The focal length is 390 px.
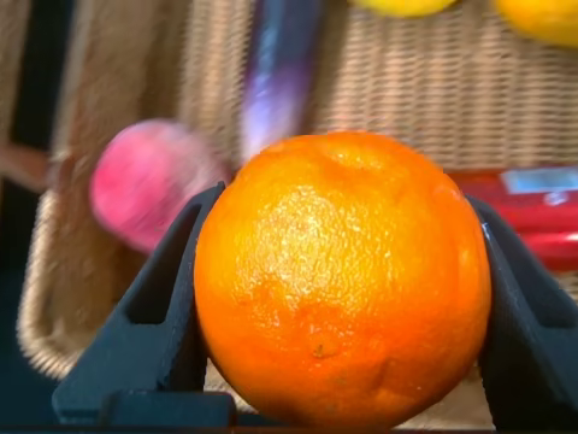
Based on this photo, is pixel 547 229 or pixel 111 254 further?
pixel 111 254

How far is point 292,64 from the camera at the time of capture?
0.219 metres

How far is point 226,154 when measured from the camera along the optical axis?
25.5 cm

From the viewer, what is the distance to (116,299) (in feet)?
0.805

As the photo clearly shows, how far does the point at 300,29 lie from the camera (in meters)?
0.219

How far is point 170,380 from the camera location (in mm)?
74

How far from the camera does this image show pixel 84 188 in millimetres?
211

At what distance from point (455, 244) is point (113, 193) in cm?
15.8

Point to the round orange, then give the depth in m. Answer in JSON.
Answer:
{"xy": [342, 277], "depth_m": 0.073}

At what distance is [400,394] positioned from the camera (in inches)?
3.02

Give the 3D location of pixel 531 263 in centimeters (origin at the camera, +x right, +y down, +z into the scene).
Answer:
(6.0, 1.1, 9.4)

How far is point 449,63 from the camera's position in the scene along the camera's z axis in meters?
0.246

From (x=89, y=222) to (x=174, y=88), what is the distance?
0.105m

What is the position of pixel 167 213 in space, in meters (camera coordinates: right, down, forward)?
(-0.058, -0.001, 0.191)

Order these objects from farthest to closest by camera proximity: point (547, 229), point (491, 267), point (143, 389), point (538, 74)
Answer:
point (538, 74) → point (547, 229) → point (491, 267) → point (143, 389)

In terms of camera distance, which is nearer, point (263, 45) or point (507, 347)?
point (507, 347)

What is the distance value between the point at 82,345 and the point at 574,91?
0.320 meters
